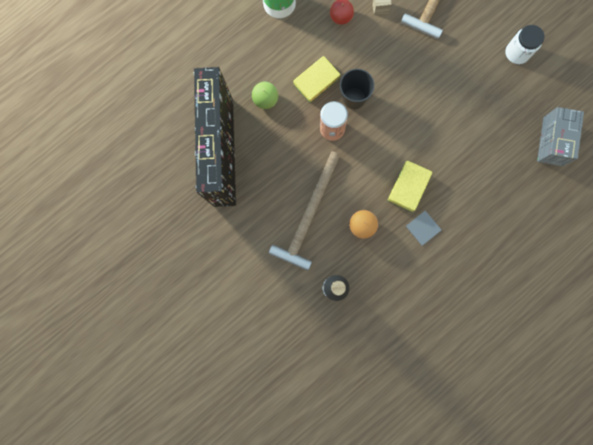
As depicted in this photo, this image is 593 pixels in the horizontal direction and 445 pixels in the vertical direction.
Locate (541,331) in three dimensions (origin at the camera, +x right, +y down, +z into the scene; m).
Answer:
(0.617, 0.275, 1.327)

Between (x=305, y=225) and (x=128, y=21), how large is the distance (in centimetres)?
75.7

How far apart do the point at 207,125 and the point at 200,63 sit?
1.092ft

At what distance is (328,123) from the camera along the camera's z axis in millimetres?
1285

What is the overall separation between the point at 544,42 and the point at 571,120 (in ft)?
0.843

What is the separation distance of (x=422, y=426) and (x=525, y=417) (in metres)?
0.255

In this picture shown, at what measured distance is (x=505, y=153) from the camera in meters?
1.386

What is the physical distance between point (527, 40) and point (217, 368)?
113.6 cm

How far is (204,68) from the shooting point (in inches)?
47.81

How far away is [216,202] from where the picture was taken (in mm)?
1330

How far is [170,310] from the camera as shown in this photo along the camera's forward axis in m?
1.363

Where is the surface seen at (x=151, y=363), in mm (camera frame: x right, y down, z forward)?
(-371, 361, 1348)

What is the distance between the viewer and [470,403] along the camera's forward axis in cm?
131.2

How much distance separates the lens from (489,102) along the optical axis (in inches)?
55.28

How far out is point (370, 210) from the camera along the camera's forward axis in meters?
1.379

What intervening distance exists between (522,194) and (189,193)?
0.872 m

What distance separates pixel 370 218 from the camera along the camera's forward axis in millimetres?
1313

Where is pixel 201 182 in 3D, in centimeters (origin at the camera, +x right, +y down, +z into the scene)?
(-21.4, -9.1, 118.2)
